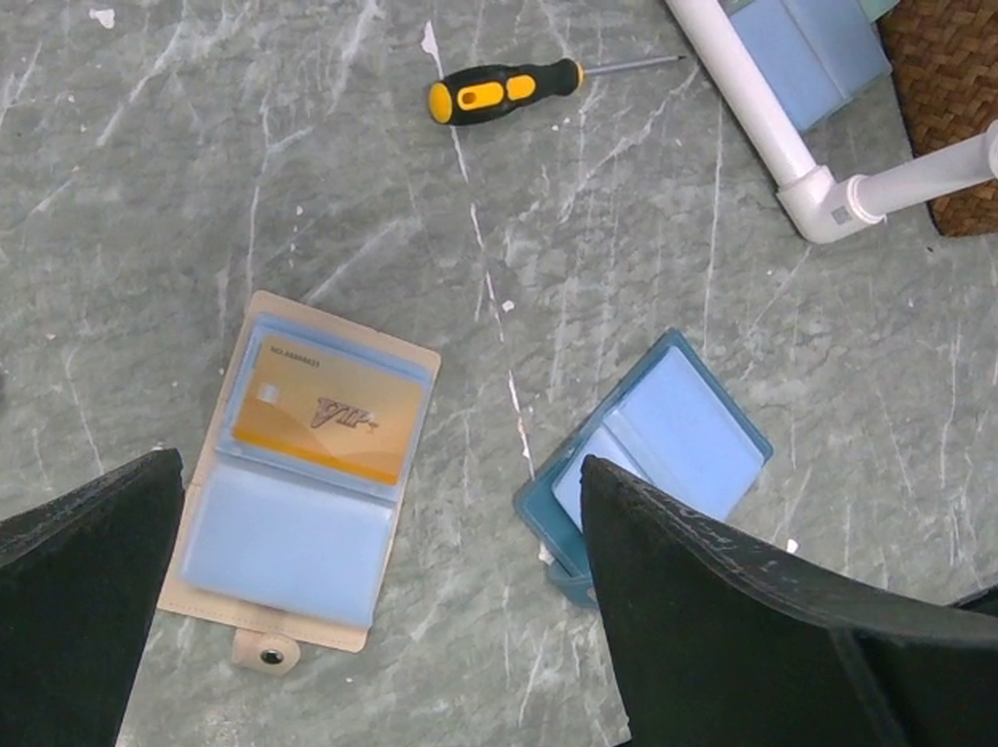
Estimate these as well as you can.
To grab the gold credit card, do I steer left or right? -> left
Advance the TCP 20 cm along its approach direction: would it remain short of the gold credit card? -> no
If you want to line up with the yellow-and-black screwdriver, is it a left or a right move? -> right
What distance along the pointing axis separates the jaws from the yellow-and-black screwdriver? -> around 28.3 cm
